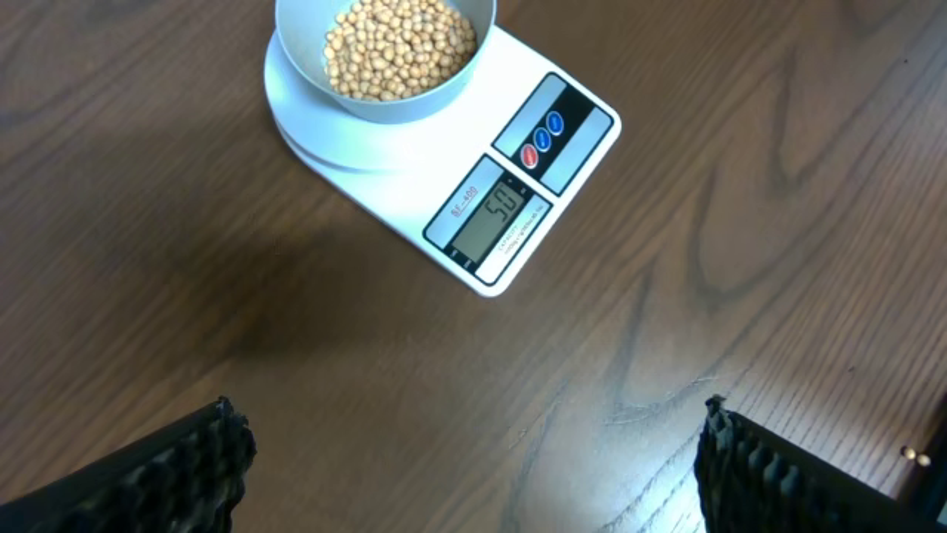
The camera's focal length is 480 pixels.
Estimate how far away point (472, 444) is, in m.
0.29
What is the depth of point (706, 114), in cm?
33.6
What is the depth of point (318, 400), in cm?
29.8
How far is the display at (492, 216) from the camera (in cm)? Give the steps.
Physical size ~ 5.1 cm
Edge pixels: (464, 253), (513, 190)
Size in the image = sqrt((513 - 464)**2 + (253 - 190)**2) = 80 px
Distance = focal length * physical size / size in the image = 480 * 5.1 / 80 = 30.6 cm
